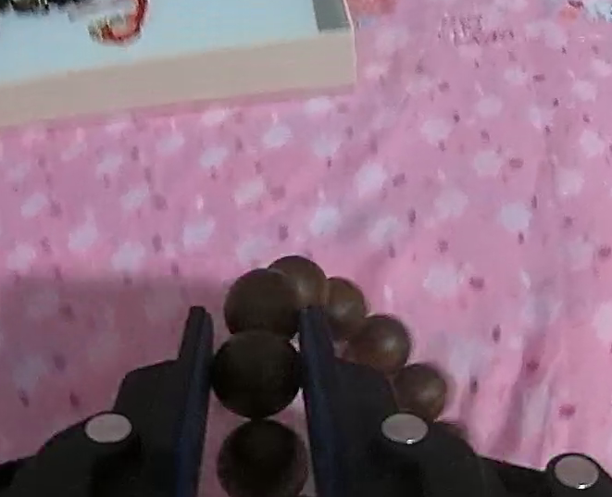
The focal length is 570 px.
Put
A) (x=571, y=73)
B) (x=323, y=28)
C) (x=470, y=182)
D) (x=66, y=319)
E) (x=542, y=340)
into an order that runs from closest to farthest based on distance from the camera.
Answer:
1. (x=542, y=340)
2. (x=66, y=319)
3. (x=470, y=182)
4. (x=571, y=73)
5. (x=323, y=28)

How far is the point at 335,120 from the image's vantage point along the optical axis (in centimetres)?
27.0

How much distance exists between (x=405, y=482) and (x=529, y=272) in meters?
0.147

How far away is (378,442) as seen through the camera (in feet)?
0.257

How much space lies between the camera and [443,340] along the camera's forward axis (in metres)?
0.191

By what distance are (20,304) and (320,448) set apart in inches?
7.03

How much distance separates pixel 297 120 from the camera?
0.898 feet

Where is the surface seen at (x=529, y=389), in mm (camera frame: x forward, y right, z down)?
(174, 73, 47)

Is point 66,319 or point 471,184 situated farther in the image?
point 471,184

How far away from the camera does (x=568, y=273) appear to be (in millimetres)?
199

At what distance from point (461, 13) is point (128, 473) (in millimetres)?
317

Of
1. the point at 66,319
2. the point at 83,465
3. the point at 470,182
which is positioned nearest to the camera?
the point at 83,465

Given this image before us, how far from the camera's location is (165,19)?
352 millimetres

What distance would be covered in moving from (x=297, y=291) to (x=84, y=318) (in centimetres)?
11.7

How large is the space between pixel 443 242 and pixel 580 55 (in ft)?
0.500

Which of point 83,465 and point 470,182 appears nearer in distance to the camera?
point 83,465

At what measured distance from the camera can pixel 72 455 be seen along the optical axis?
69 mm

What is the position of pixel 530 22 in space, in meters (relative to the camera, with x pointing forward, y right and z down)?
(0.300, 0.136, -0.128)

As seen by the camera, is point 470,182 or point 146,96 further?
point 146,96

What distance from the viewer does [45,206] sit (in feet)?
0.816

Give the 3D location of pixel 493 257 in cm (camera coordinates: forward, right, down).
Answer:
(20.9, 7.1, 0.5)

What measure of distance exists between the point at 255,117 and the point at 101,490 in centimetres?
23.4

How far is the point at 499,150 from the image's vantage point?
9.57 inches
